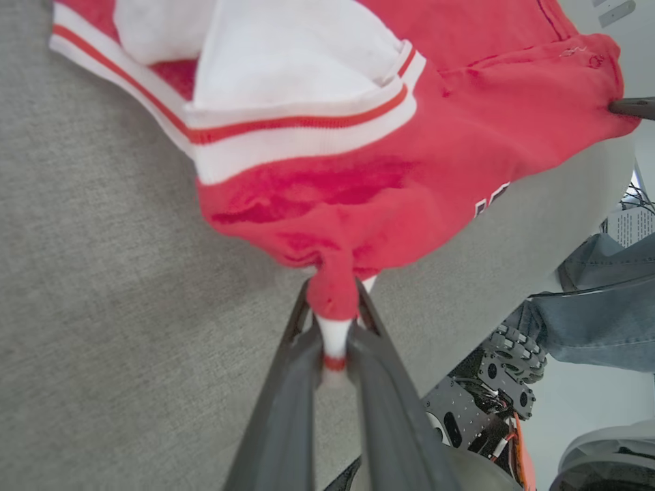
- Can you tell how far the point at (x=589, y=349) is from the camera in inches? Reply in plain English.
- I'd estimate 39.7 in.
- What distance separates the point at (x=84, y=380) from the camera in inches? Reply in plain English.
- Close to 4.8 in.
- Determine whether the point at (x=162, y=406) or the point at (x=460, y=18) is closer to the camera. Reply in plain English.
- The point at (x=162, y=406) is the nearer one.
